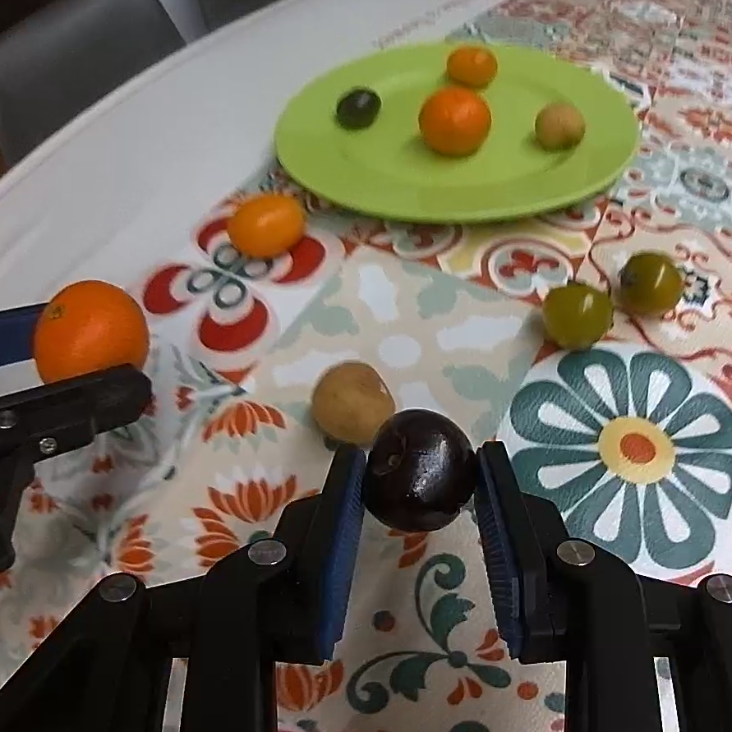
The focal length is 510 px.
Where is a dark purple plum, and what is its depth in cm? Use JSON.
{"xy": [419, 477], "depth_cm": 10.7}
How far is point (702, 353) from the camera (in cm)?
19.1
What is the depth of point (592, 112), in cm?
28.7
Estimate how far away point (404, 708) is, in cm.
12.0
